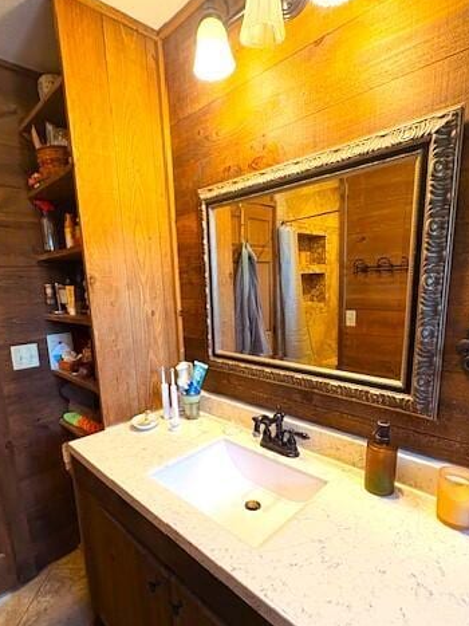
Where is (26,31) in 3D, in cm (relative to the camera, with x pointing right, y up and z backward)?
(-76, 101, -137)

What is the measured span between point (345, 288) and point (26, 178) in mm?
1477

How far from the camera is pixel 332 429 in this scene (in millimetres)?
1025

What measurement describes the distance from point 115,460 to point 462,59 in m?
1.29

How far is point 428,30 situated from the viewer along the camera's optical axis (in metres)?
0.82

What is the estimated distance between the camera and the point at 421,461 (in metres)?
0.85

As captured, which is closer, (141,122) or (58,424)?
(141,122)

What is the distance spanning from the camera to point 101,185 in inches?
50.6

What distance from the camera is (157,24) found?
1.39 metres

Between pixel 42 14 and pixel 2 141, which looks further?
pixel 2 141

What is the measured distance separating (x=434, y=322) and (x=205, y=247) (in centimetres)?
79

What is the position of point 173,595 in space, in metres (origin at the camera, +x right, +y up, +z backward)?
(-0.15, -0.70, -0.80)

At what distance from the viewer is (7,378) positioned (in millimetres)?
1516

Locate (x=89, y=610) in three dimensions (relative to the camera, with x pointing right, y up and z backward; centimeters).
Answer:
(-64, -131, -140)

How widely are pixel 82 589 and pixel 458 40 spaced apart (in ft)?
7.53

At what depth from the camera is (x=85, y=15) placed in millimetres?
1242

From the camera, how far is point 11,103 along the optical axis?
157cm

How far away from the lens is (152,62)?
142cm

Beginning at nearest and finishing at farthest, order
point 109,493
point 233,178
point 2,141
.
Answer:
point 109,493 → point 233,178 → point 2,141

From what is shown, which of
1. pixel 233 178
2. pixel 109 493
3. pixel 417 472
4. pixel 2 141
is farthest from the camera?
pixel 2 141

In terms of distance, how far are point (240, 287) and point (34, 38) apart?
1.22 meters

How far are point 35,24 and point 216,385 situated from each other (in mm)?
1444

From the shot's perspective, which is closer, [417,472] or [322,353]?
[417,472]
